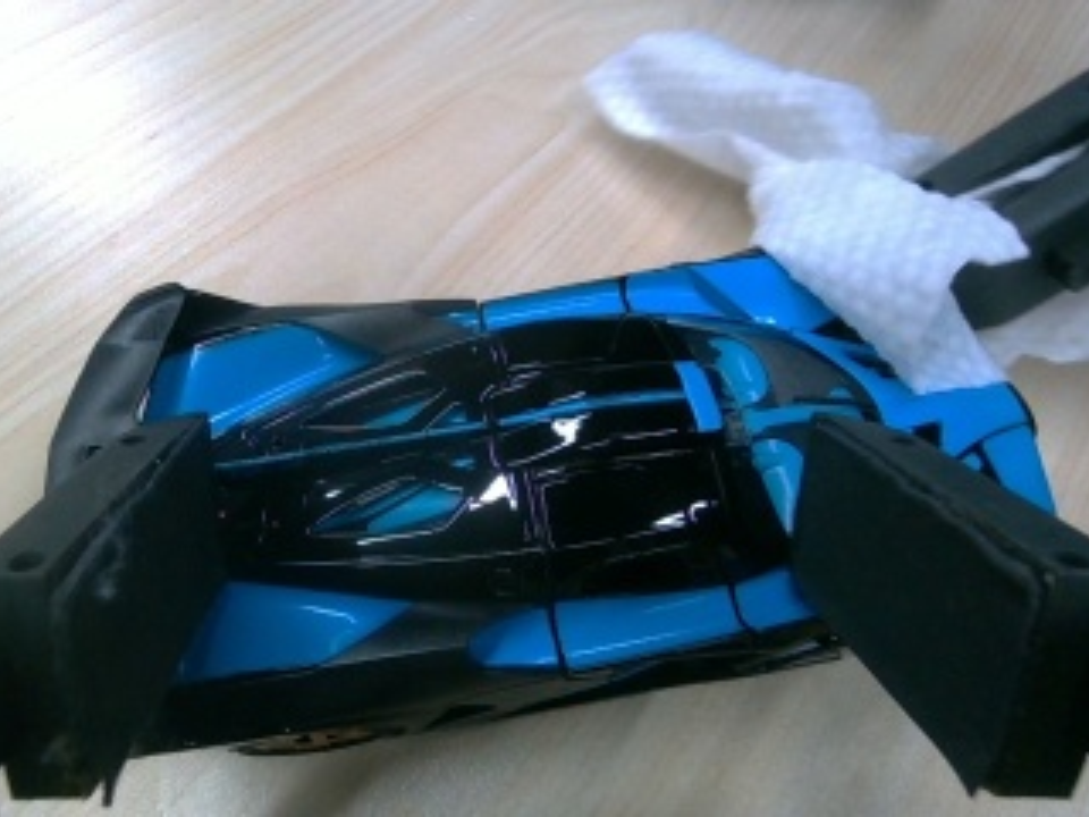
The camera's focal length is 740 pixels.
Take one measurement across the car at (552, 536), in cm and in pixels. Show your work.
True size ~ 6.3 cm
Opposite edges: (538, 293), (562, 704)
Size in the image = sqrt((562 - 538)**2 + (704 - 293)**2) = 412 px
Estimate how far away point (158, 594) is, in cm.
7.3
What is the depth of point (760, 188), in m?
0.14
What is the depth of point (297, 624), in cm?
9.4
